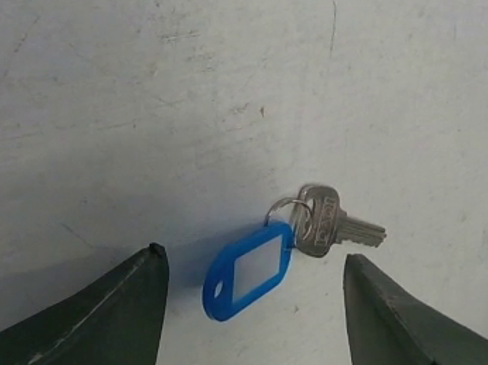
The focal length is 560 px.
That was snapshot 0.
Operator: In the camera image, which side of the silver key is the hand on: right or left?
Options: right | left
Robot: left
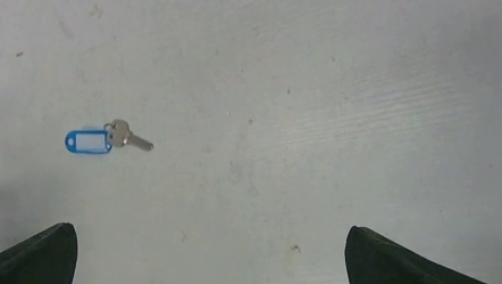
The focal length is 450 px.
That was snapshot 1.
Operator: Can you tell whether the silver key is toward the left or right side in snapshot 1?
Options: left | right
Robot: left
